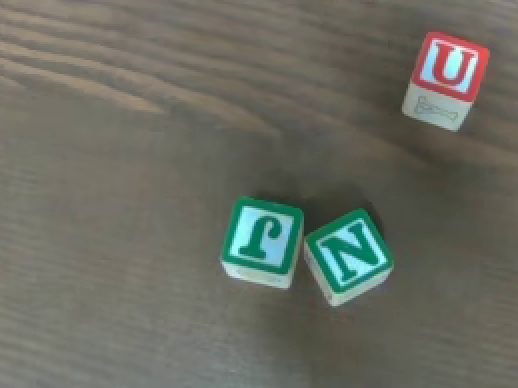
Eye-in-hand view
### Measured horizontally, which side edge of the photo is a shorter distance from the green cube at pixel (347, 255): left or right?
right

### If this picture were projected onto a screen, which side would the green cube at pixel (347, 255) be on for the audience in front: right or left?
right

